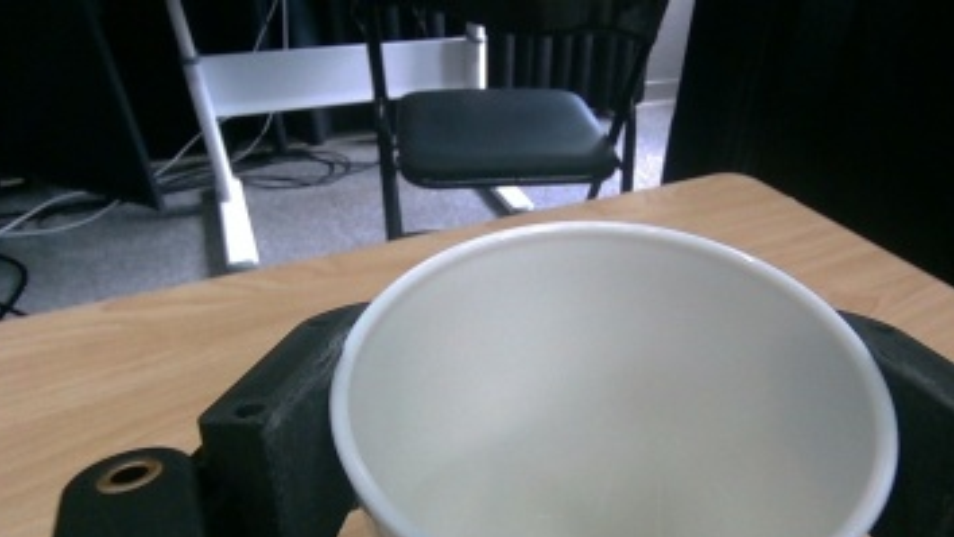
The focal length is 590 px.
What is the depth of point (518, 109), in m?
1.103
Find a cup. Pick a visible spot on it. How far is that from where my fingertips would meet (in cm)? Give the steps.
Where the fingertips would meet: at (586, 363), depth ≈ 11.4 cm
Cup: at (613, 411), depth ≈ 11.7 cm
Forward = object depth - fingertip depth = 11.7 - 11.4 = 0.3 cm
Right of the fingertips ≈ 0.6 cm
Down from the fingertips ≈ 1.0 cm
Straight-line distance = √(forward² + right² + down²) = √(0.3² + 0.6² + 1.0²) = 1.2 cm
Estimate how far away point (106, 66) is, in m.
1.158
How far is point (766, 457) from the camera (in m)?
0.092
